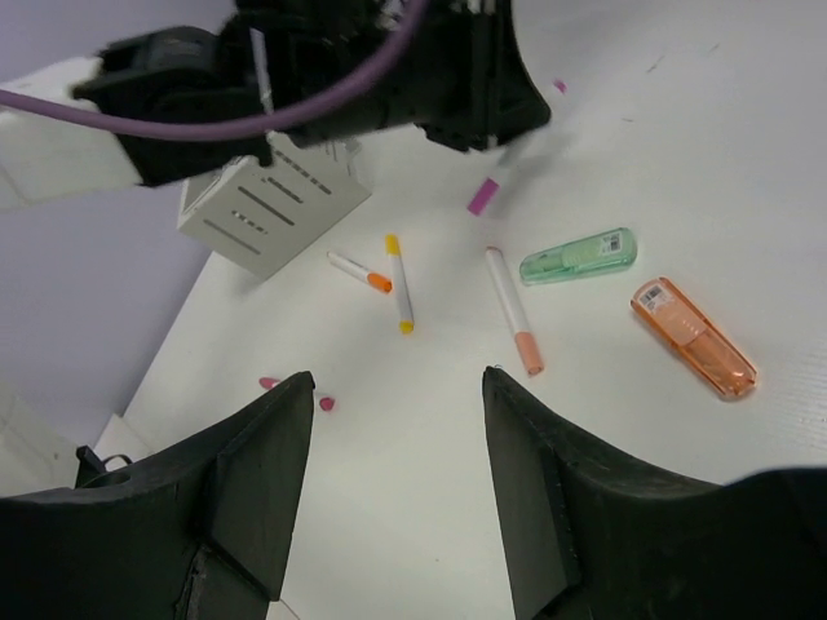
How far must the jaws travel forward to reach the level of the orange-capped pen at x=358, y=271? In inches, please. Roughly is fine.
11 inches
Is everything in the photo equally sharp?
No, the dark arm and purple cable near the top look blurrier than the items on the table.
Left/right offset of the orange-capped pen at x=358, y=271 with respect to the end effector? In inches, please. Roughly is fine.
2 inches left
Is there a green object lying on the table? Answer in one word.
Yes
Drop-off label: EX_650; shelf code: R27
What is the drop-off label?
The drop-off label is EX_650.
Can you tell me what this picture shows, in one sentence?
A robot's dark gripper fingers reach over a white table scattered with markers, a green and an orange translucent item, and a pale slotted box, while another dark robot arm with a purple cable extends across the top.
